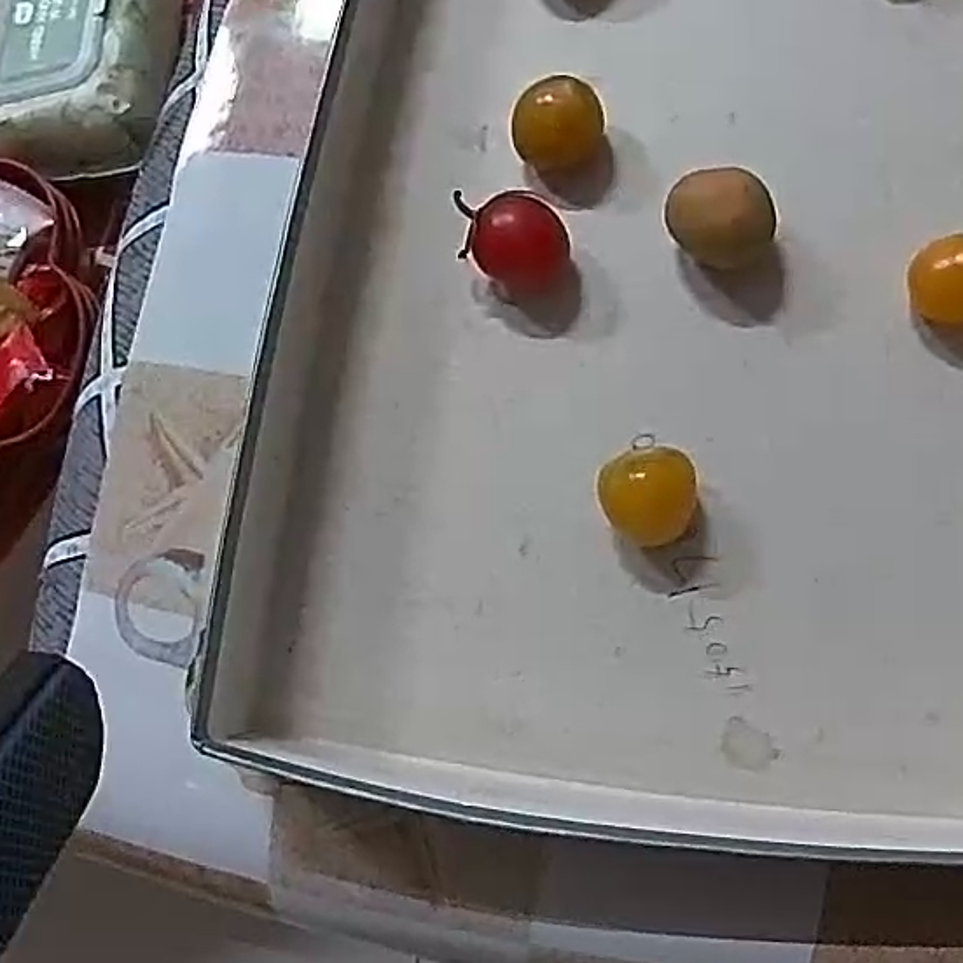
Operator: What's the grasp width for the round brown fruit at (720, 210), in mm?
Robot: That'd be about 26 millimeters.
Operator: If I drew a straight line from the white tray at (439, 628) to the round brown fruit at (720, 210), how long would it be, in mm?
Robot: My estimate is 117 millimeters.
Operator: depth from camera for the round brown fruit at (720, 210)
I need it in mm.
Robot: It's 245 millimeters away.
